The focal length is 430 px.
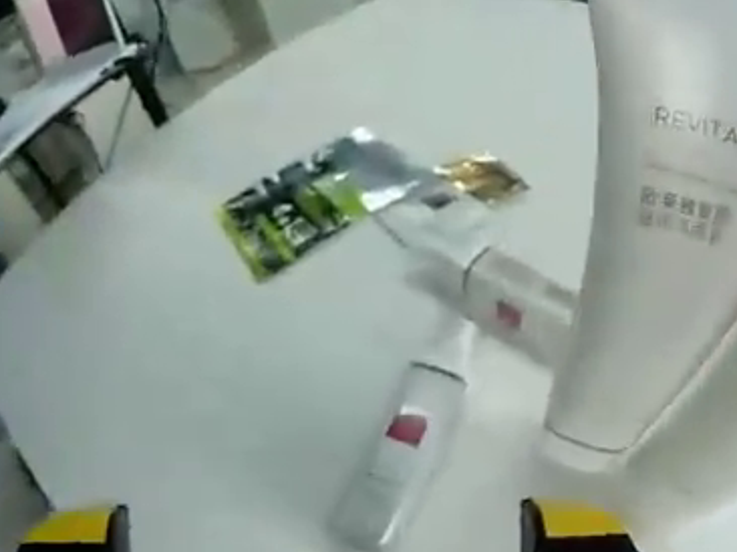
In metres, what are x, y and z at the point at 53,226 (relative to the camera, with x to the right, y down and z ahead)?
(-0.397, -0.075, 0.436)

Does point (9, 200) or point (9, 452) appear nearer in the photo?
point (9, 452)

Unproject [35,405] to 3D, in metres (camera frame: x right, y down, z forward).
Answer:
(-0.253, 0.094, 0.242)

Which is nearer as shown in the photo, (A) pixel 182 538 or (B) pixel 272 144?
(A) pixel 182 538

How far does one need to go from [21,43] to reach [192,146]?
5077 mm

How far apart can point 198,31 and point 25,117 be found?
10.865 ft

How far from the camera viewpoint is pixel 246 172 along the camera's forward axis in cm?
39.5

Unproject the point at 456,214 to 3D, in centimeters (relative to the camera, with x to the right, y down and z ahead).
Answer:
(6.1, -4.3, 29.2)

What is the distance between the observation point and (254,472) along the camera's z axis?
192 millimetres

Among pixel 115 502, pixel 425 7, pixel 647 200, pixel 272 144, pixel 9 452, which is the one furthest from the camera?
pixel 425 7

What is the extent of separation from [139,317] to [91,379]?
0.197 feet

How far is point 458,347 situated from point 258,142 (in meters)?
0.336

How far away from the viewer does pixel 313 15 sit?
235.4 centimetres

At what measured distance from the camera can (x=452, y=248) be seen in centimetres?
24.0

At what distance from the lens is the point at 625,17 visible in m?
0.055

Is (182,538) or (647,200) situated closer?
(647,200)

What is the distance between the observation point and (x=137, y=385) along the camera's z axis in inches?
9.48

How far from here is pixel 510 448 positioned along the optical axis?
7.11 inches

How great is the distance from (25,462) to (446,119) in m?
0.469

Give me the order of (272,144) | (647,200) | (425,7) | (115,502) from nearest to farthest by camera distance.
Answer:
(647,200) → (115,502) → (272,144) → (425,7)

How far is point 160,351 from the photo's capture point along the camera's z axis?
25.8 centimetres

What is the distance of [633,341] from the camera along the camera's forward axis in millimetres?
99

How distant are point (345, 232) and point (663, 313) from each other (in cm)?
23.5
